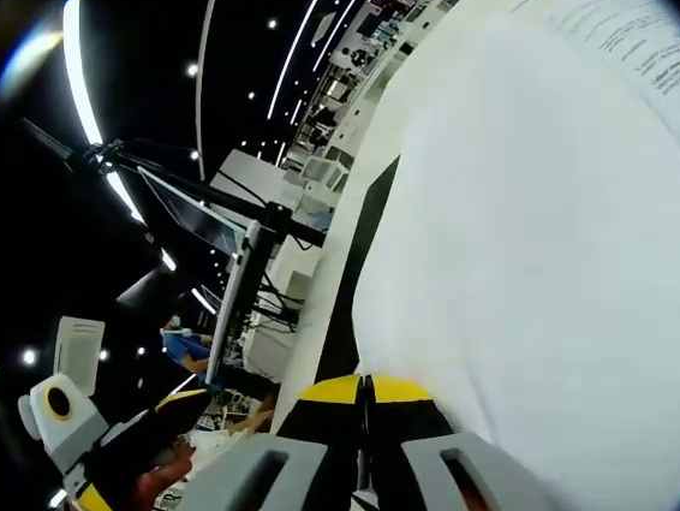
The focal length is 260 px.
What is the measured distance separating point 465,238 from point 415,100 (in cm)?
32.6

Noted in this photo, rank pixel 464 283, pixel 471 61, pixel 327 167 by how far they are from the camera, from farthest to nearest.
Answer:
pixel 327 167, pixel 471 61, pixel 464 283

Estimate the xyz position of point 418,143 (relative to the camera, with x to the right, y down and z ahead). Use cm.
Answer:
(7.8, -11.5, 23.3)

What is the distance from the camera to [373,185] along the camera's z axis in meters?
0.331

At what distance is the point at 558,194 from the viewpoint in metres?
0.066

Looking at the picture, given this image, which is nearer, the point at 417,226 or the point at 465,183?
the point at 465,183

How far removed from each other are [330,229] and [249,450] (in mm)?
454

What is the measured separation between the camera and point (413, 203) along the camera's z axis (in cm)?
18.5

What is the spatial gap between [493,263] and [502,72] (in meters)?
0.154

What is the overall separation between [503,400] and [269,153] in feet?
18.710

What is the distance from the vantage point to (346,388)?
9.1 cm

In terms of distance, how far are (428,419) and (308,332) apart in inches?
11.38

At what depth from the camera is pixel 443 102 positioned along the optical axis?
0.219 m

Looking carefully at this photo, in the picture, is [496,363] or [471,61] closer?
[496,363]

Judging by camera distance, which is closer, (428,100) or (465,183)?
(465,183)

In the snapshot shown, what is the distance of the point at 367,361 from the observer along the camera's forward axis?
156 mm

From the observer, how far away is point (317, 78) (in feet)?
15.354

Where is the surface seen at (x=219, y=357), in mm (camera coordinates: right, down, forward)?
(-186, 151, 333)

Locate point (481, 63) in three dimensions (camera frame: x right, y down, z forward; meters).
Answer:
(0.134, -0.196, 0.170)

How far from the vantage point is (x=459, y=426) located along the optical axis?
68mm

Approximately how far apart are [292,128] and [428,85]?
543.3cm

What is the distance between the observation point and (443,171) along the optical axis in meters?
0.162

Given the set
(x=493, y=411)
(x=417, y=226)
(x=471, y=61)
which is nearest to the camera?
(x=493, y=411)
